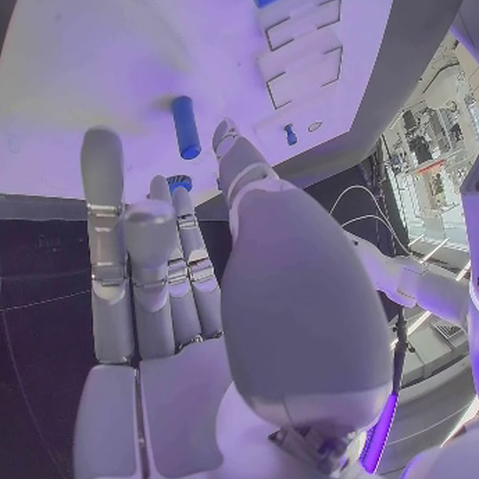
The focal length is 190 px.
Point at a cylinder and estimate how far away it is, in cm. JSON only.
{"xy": [181, 107], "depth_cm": 13.1}
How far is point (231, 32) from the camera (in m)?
0.10
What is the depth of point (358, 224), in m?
0.66
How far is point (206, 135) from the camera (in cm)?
20.4
